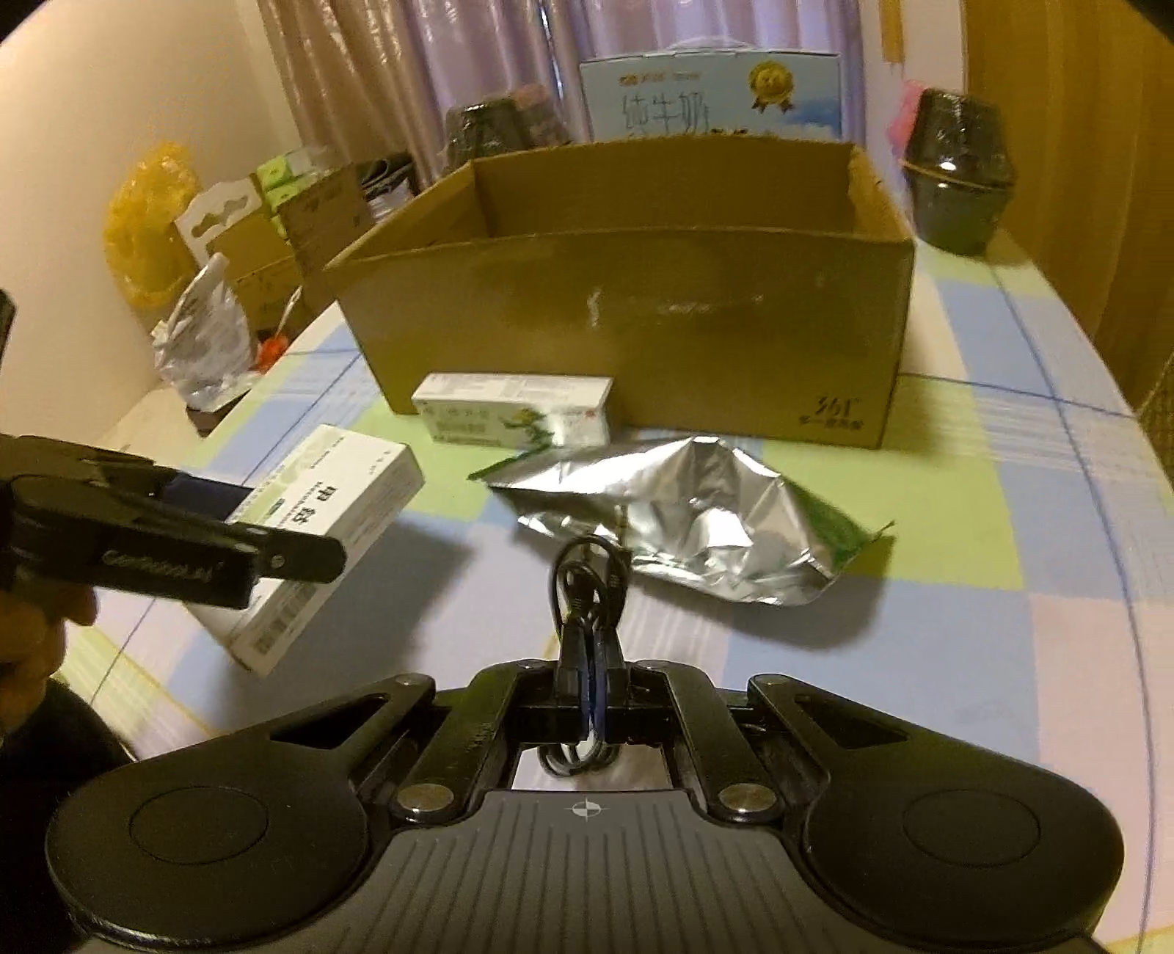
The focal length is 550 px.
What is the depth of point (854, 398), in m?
0.27
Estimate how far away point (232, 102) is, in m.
1.22
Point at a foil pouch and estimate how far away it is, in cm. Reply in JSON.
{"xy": [698, 514], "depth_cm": 23.3}
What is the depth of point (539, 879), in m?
0.04
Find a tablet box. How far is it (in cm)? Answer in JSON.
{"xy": [333, 486], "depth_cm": 23.0}
